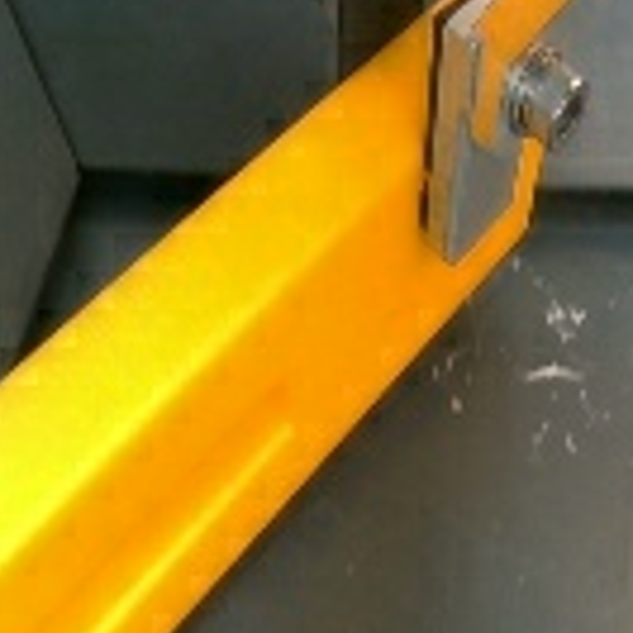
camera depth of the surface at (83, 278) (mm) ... 209
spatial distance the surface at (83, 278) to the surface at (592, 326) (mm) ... 138
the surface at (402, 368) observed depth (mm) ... 181
